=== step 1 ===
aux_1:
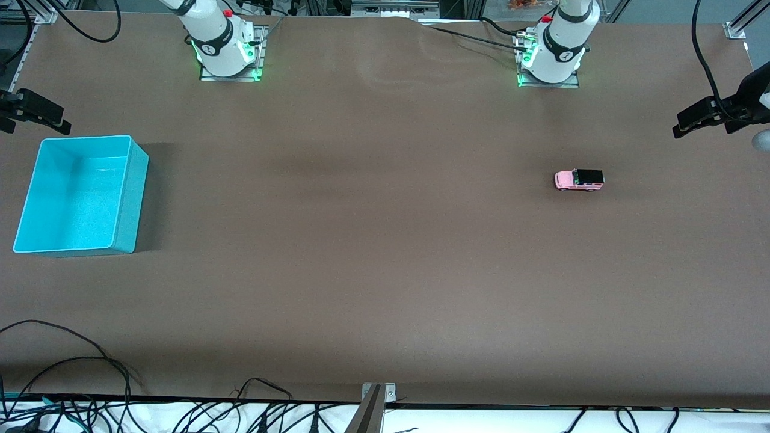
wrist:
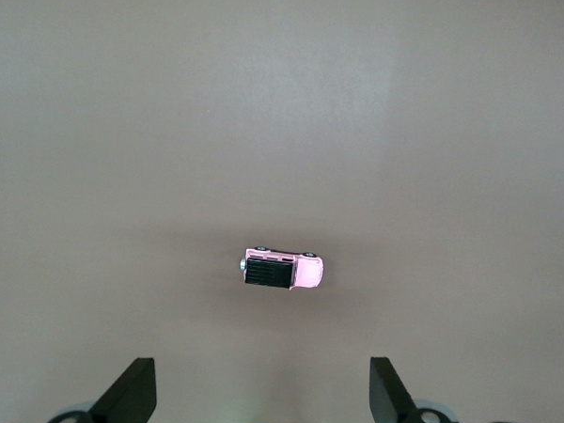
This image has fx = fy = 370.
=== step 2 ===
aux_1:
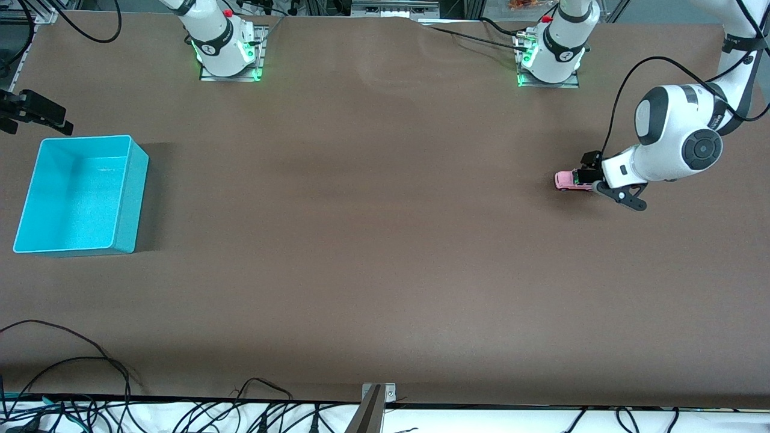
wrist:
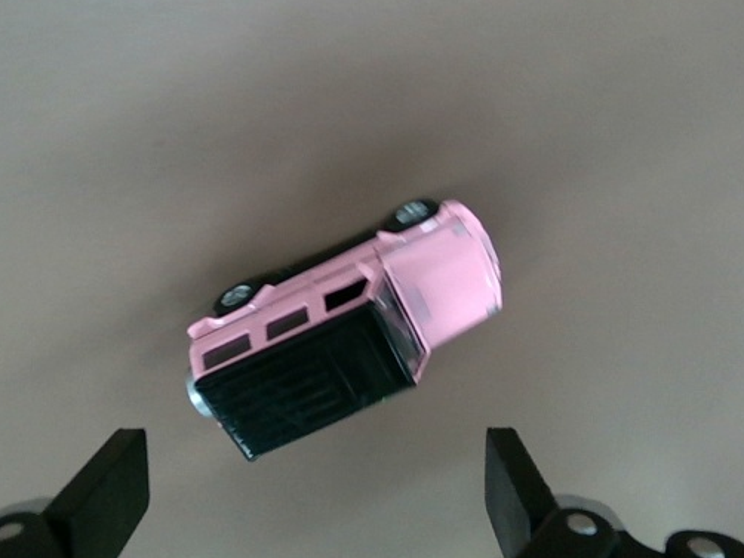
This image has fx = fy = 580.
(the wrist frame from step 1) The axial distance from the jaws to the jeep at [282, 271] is 0.391 meters.
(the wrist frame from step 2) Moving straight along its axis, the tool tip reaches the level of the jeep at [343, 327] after 0.040 meters.
